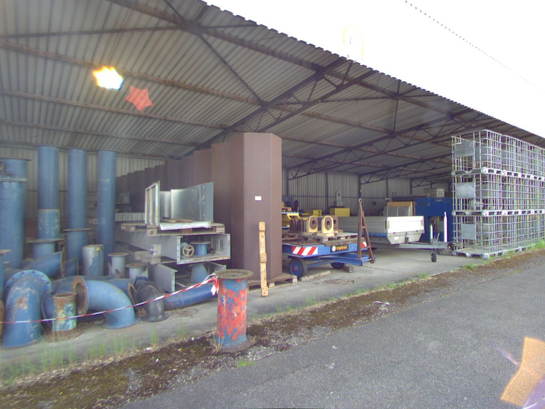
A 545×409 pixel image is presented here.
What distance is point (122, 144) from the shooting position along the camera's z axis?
15898 mm

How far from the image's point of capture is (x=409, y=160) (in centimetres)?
2400

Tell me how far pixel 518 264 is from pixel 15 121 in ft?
53.5

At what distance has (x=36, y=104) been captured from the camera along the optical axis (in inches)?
440

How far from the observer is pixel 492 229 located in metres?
9.85

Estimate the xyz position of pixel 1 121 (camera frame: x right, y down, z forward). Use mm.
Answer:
(-9357, -2766, 12156)

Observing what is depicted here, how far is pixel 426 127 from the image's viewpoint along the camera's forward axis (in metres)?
15.8

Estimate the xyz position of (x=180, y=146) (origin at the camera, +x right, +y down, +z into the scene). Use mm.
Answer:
(-4526, -2753, 16856)

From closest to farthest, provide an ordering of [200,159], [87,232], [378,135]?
[87,232] → [200,159] → [378,135]

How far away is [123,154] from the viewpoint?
17127mm

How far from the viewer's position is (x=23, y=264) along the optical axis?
5.68m

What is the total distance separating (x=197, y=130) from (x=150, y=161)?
469 centimetres

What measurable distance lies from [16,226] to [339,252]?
5.68m

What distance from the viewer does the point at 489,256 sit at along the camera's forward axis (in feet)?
28.6

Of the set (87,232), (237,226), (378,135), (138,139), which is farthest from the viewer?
(378,135)

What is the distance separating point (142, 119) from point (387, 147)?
43.7ft

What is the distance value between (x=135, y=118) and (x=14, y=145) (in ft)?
20.1

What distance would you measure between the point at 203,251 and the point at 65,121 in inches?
405

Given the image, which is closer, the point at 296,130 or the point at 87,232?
the point at 87,232

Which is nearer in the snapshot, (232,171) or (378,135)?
(232,171)

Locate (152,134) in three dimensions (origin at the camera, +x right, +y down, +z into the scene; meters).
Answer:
(-5.16, -2.89, 14.77)

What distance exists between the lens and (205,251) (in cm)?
557

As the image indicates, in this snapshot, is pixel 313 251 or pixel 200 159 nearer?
pixel 313 251
